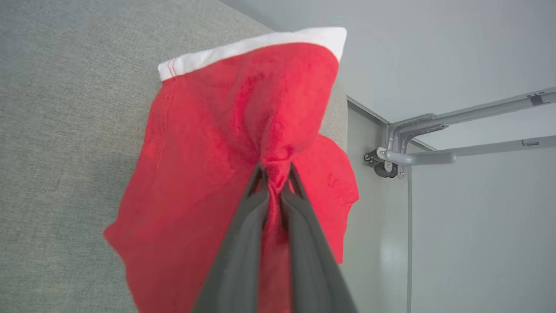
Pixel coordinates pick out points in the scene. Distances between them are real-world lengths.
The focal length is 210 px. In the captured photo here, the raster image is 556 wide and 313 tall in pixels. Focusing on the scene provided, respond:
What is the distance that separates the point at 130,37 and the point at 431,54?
749 millimetres

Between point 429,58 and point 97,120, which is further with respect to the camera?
point 429,58

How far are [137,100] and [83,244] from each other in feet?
0.430

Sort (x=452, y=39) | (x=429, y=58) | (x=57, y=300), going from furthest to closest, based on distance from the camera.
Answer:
1. (x=429, y=58)
2. (x=452, y=39)
3. (x=57, y=300)

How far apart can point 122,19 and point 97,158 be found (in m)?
0.142

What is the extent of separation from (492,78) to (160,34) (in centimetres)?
93.3

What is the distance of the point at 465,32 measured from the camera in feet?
1.721

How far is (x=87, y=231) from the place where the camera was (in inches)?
6.55

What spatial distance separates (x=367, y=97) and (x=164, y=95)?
687 millimetres

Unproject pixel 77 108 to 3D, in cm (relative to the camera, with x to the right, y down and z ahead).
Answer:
(-17.2, -3.9, 17.5)

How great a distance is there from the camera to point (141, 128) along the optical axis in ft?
0.648

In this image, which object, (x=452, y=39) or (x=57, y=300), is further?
(x=452, y=39)

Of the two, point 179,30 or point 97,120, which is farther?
point 179,30

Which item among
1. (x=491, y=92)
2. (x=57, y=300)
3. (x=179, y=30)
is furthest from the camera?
(x=491, y=92)

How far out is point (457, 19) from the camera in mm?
496

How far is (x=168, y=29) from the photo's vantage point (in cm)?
22.8

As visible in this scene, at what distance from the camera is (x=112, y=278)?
17.1 centimetres

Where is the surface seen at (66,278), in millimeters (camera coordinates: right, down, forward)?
(-166, 98, 156)

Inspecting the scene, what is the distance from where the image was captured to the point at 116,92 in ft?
0.629

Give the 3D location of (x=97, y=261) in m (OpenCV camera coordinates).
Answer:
(-0.148, 0.089, 0.167)

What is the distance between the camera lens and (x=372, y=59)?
66.2 centimetres

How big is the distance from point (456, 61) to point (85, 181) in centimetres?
88.2

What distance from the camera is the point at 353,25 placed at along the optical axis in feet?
1.820
